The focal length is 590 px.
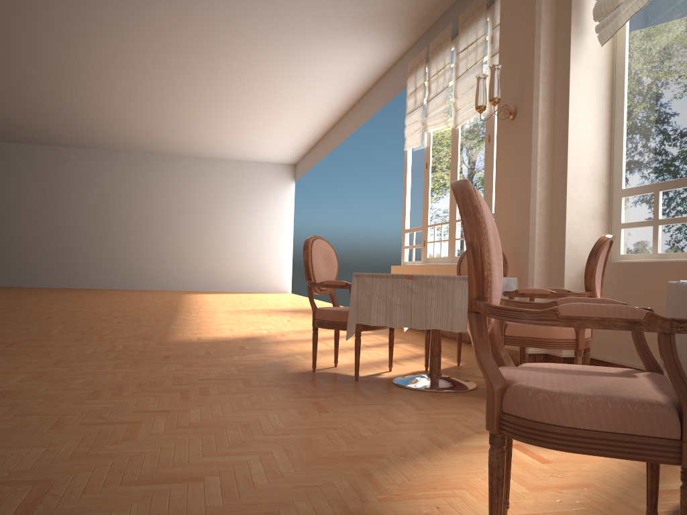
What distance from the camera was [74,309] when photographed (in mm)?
8925

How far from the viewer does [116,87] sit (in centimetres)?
1109

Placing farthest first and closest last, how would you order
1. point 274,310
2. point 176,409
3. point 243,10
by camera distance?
point 274,310
point 243,10
point 176,409

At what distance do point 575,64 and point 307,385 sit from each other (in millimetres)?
2888

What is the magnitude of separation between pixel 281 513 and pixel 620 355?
9.72 ft

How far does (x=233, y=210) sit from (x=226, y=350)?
530 inches

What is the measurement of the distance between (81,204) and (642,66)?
16.1m

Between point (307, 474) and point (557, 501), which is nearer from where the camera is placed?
point (557, 501)

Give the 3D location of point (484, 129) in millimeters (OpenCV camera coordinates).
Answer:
(1460, -1403, 6148)

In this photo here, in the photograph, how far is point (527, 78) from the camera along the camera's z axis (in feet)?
14.5

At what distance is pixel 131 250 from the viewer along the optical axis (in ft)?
56.6

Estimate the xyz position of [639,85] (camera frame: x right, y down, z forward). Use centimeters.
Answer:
(199, -121, 400)

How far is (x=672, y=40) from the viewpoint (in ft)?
12.3

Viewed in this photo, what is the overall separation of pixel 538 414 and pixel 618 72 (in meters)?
3.68

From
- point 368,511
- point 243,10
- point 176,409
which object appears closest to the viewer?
point 368,511

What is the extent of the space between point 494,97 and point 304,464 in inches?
129

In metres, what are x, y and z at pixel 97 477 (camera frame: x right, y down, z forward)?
(-0.78, 0.67, 1.88)

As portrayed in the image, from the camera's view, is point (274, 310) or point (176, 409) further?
point (274, 310)

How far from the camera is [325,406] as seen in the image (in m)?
2.98

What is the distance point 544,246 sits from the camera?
4.31m

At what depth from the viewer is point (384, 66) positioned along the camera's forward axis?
953 centimetres

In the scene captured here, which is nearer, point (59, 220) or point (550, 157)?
point (550, 157)

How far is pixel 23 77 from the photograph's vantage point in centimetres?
1066
